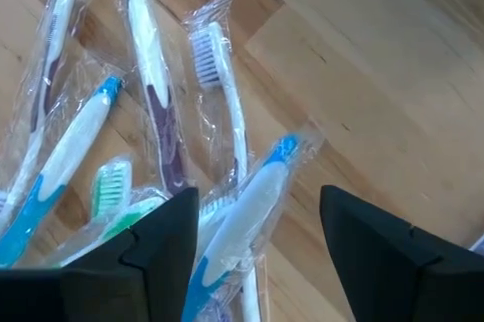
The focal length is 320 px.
(1) up or down in the cam view to aim at the blue-and-white brush located at (x=243, y=216)
Solution: down
